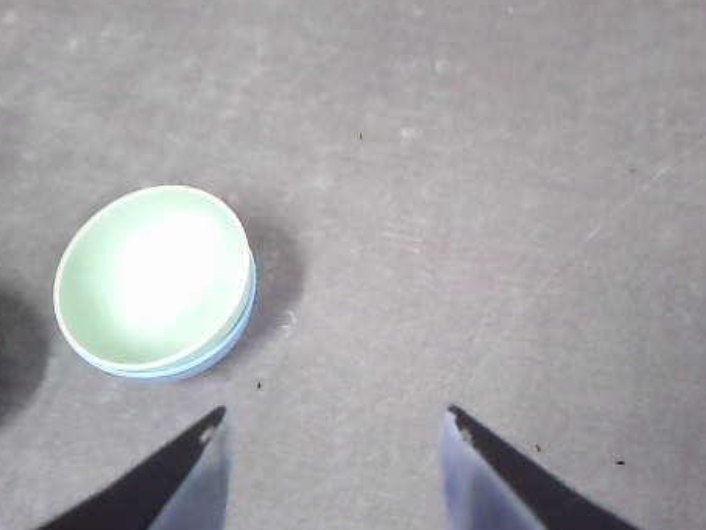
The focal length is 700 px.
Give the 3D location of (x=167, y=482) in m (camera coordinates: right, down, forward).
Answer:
(-0.025, 0.030, 0.095)

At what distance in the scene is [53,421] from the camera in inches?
18.96

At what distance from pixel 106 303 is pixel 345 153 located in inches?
8.94

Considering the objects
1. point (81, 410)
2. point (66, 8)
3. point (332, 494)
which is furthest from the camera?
point (66, 8)

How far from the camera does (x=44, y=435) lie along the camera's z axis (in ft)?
1.56

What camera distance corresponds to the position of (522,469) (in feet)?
0.34

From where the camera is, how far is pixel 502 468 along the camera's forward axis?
103 mm

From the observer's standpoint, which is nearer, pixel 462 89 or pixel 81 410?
pixel 81 410

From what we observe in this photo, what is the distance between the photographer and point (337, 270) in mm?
536

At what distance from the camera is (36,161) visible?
59.4cm

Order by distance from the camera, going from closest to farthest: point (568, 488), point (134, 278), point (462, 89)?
point (568, 488) < point (134, 278) < point (462, 89)

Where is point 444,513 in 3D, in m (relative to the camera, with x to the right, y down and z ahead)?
(0.059, 0.159, 0.446)

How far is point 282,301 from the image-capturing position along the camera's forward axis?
1.719ft

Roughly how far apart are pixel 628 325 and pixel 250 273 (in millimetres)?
273

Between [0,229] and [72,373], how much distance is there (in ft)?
0.48

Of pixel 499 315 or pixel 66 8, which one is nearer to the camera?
pixel 499 315

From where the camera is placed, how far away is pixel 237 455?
1.530ft

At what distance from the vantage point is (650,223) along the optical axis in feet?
1.81

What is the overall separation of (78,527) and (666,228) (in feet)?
1.78

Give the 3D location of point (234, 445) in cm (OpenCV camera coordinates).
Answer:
(-8.0, 12.2, 47.0)

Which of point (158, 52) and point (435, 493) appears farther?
point (158, 52)

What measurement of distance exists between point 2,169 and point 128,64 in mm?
147

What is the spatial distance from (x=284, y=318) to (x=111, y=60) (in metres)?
0.31
